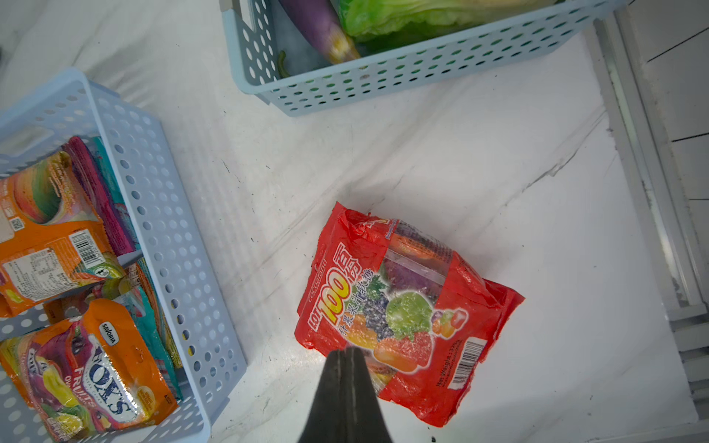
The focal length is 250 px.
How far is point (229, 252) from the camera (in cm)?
29.5
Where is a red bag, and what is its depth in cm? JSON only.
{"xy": [395, 297], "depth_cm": 20.0}
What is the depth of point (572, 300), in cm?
24.0
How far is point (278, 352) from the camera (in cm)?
29.1
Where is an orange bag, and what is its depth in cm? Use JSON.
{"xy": [82, 370], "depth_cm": 25.7}
